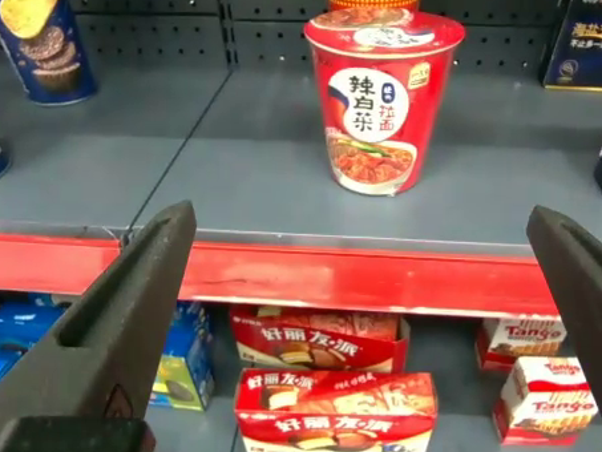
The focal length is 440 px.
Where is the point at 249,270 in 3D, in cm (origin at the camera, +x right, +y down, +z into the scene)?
(-3.3, 2.9, 29.3)

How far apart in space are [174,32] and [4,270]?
0.32 metres

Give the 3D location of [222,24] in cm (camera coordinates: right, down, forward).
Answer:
(-8.7, -22.6, 50.3)

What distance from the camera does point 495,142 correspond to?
390 millimetres

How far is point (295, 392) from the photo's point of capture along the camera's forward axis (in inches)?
20.02

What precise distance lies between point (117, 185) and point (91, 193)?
19 mm

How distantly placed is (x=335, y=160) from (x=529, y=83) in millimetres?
318

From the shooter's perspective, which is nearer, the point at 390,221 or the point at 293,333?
the point at 390,221

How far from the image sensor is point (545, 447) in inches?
21.67

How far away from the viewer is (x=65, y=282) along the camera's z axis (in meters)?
0.32

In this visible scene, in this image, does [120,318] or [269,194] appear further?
[269,194]

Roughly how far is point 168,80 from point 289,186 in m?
0.24

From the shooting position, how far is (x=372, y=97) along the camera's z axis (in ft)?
0.93

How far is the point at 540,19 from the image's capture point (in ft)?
1.56

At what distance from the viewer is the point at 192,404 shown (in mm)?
615

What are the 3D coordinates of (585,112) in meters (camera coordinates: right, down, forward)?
(0.298, -0.119, 0.440)

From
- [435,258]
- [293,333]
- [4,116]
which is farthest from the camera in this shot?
[293,333]

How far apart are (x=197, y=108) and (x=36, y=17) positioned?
151 millimetres

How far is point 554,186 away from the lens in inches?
13.16

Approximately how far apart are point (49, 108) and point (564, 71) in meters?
0.55

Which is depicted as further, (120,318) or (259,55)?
(259,55)

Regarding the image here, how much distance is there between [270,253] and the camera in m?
0.29

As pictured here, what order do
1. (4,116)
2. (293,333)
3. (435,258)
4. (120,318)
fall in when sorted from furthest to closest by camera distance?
(293,333) → (4,116) → (435,258) → (120,318)
